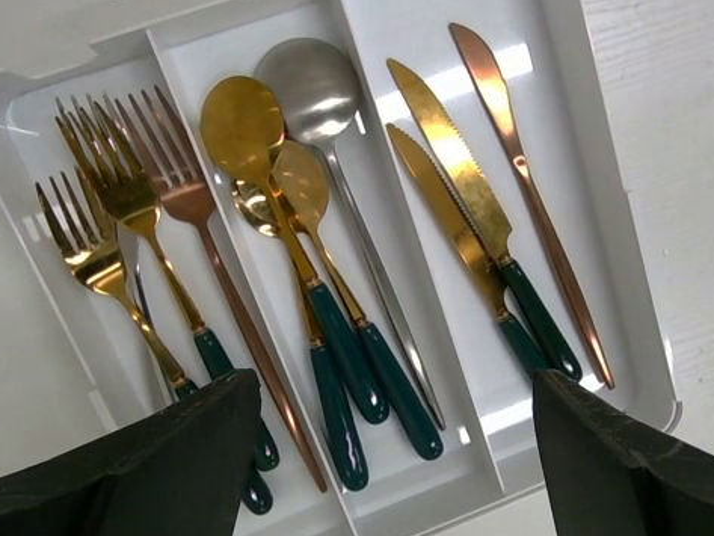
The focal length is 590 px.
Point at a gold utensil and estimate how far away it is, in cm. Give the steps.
Pixel: (476, 53)
Endpoints: (464, 26), (607, 360)
Size in the image = √((607 − 464)² + (360 − 26)²) = 363 px
True size ≈ 19.5 cm
Distance from the camera = focal length × true size ÷ size in the image = 590 × 19.5 ÷ 363 = 31.7 cm
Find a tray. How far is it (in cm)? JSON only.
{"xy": [382, 3], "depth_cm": 27.9}
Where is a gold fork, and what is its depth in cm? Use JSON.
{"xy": [89, 249], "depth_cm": 26.6}
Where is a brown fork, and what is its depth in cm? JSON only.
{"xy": [187, 203], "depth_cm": 27.5}
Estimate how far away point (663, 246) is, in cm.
33.7
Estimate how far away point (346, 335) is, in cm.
29.9
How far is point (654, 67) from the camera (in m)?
0.314
